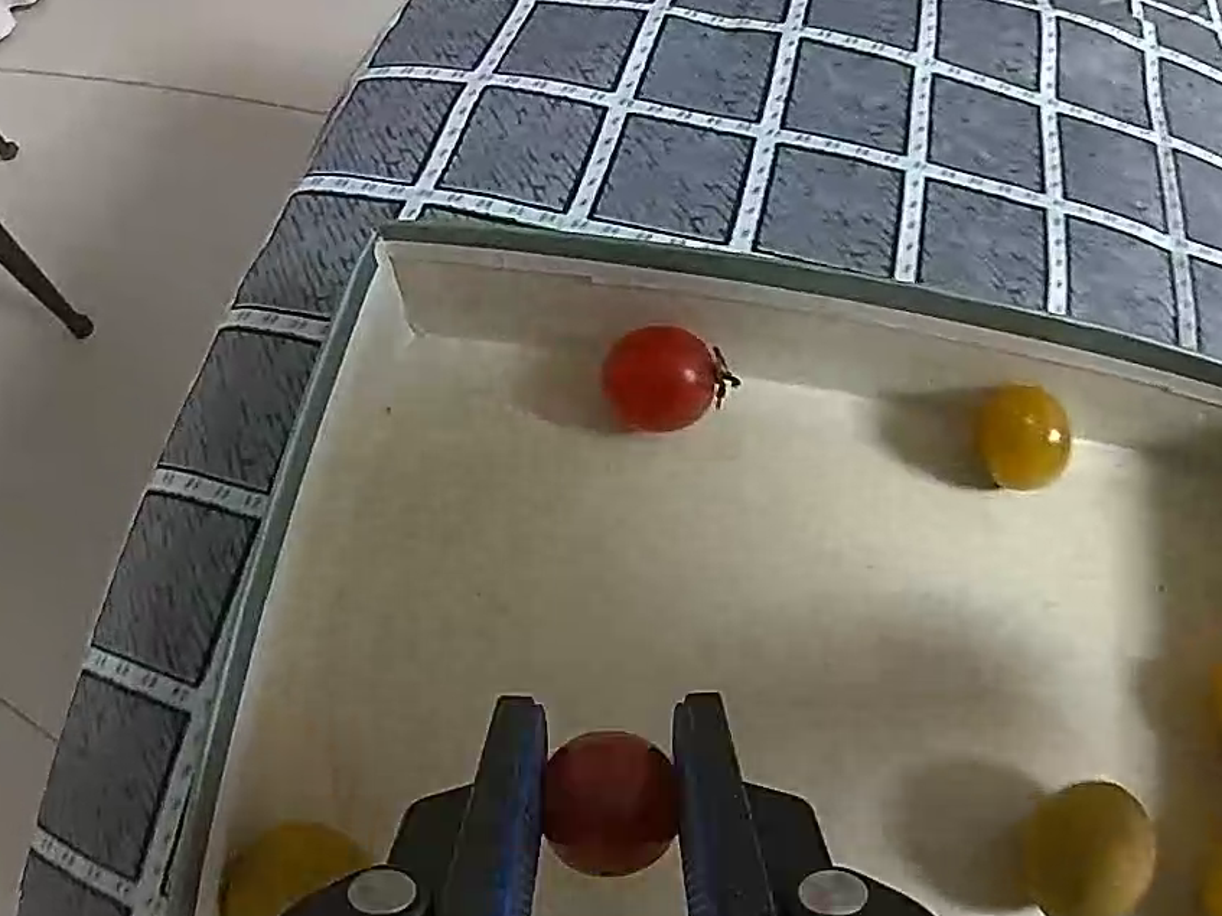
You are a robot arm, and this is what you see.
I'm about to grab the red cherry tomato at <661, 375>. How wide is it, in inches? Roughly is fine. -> About 1 inch across.
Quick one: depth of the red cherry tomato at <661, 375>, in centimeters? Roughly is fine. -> That's 17 centimeters.
